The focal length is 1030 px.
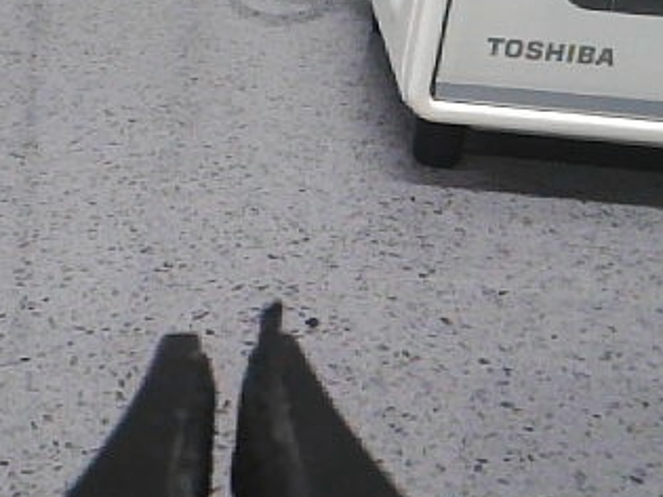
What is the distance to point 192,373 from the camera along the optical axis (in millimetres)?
100

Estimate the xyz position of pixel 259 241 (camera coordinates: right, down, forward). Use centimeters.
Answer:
(-2.1, -0.2, 31.3)

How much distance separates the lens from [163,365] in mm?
103

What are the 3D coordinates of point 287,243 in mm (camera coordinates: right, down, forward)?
(-13, -2, 314)

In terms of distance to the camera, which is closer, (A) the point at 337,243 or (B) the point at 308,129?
(A) the point at 337,243

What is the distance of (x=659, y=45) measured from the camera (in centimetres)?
33.4

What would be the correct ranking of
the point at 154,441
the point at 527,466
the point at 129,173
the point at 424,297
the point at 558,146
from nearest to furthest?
1. the point at 154,441
2. the point at 527,466
3. the point at 424,297
4. the point at 129,173
5. the point at 558,146

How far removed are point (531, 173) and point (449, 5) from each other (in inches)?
3.14

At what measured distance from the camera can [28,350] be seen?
25.3 centimetres

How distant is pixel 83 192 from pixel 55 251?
1.40 inches

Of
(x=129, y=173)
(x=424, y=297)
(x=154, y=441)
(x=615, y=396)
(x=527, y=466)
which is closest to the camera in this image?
(x=154, y=441)

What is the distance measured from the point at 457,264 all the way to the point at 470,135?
0.079m

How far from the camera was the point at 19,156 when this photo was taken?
1.108 feet

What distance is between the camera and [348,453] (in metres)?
0.090

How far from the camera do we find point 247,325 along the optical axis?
0.905 feet

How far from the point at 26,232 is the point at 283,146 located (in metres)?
0.108

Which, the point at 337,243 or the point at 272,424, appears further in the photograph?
the point at 337,243

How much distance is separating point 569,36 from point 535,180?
6.2 cm

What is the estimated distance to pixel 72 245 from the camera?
0.971 feet

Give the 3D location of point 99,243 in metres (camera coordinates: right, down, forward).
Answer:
(-0.067, -0.001, 0.299)

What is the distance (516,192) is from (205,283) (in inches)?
4.97

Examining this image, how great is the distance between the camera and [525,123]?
33.5cm

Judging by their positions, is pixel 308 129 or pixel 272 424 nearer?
pixel 272 424
